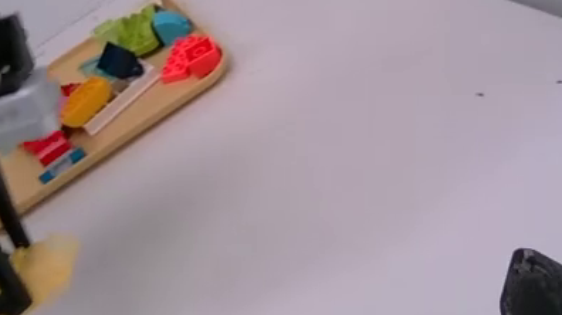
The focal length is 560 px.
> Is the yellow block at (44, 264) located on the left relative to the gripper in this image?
Yes
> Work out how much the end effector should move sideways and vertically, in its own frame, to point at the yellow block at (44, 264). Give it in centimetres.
10.6 centimeters to the left; 15.7 centimeters down
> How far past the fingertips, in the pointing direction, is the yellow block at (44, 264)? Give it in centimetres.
About 16.5 centimeters
